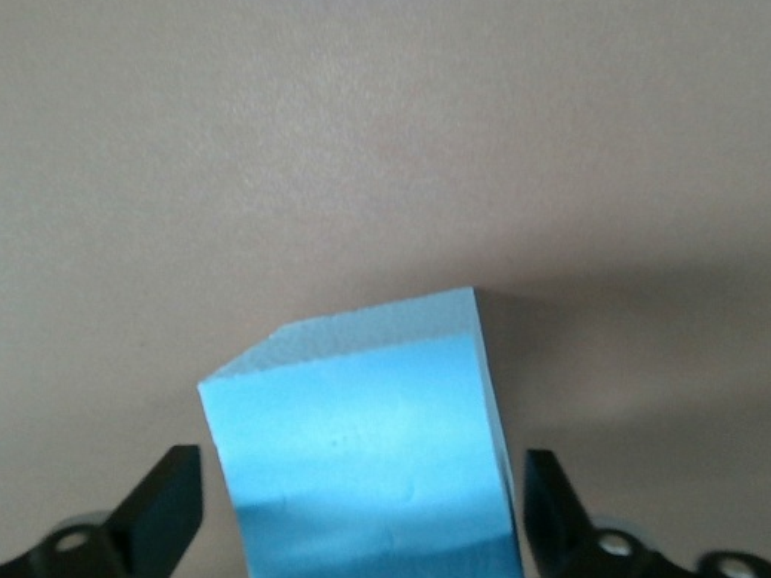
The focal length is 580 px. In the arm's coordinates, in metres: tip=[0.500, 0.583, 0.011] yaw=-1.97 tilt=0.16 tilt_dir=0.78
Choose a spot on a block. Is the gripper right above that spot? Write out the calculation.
Block: at (366, 459)
Going straight down, the gripper lands at: (368, 462)
Gap right in the image: about 0.009 m
Gap up in the image: about 0.020 m
Image right, in the arm's axes = (cos(yaw), sin(yaw)) = (cos(-1.97), sin(-1.97)) = (-0.389, -0.921)
Image up, in the arm's axes = (-sin(yaw), cos(yaw)) = (0.921, -0.389)
Move = gap right * image right + gap up * image up = 0.009 * (-0.389, -0.921) + 0.020 * (0.921, -0.389) = (0.015, -0.016) m
New position = tip + move = (0.500, 0.583) + (0.015, -0.016) = (0.515, 0.567) m
Distance to move = sqrt(0.015^2 + (-0.016)^2) = 0.022 m
Lined up (within 0.02 m)? 0.022 >= 0.02, so no
